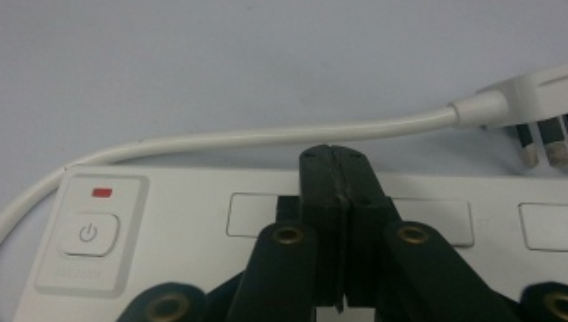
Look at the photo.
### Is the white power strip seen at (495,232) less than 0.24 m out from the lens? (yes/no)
yes

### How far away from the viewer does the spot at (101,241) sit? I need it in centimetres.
Estimated at 11.7 cm.

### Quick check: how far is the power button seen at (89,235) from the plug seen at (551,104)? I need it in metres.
Estimated: 0.152 m.

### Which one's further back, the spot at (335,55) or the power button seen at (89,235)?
The spot at (335,55), I'd say.

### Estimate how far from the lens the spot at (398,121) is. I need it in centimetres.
Looks like 12.8 cm.

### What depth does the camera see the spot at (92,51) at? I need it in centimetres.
18.8 cm, roughly.

